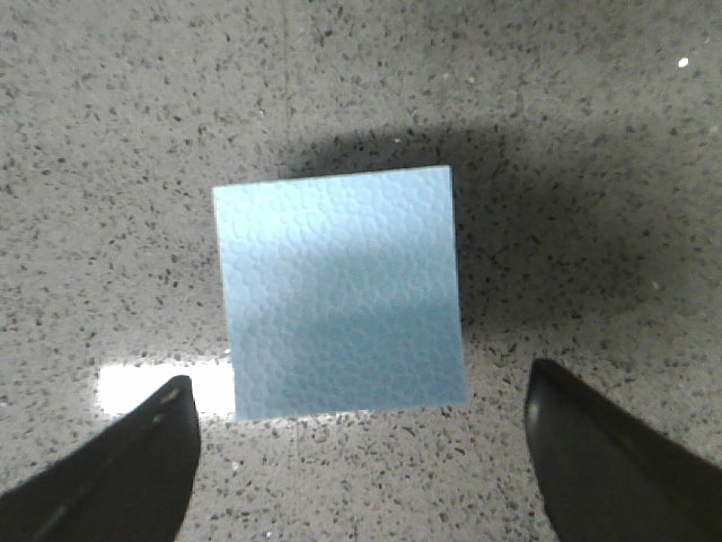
Would you mind estimating how wide the pale blue block is in centimetres?

About 6.0cm.

Which is the more faraway one, the table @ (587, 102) or the pale blue block?

That's the table.

